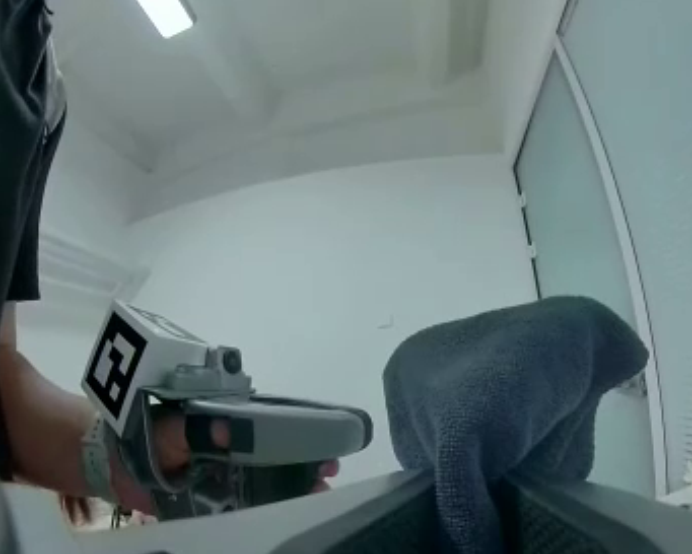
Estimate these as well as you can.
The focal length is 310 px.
Is the spot at 463,114 nearer to the point the photo was taken from than the cloth at 506,406? (yes/no)
Answer: no
Who's closer to the camera, the spot at 309,47 or the spot at 599,287? Answer in a sentence.
Answer: Pretty sure it's the spot at 599,287.
State how much farther from the camera the spot at 222,252 is than the spot at 414,299. In m, please. Roughly is fine. Answer in a sentence.
Answer: My estimate is 0.5 m.
Please report the distance between the lens and the spot at 285,61. In m, please. Roughly is fine. Tell me briefly.
Answer: Looks like 2.3 m.
Could you estimate how far the spot at 329,173 is from the camera in m? Roughly is fine. Tell me briefly.
Answer: Roughly 2.1 m.
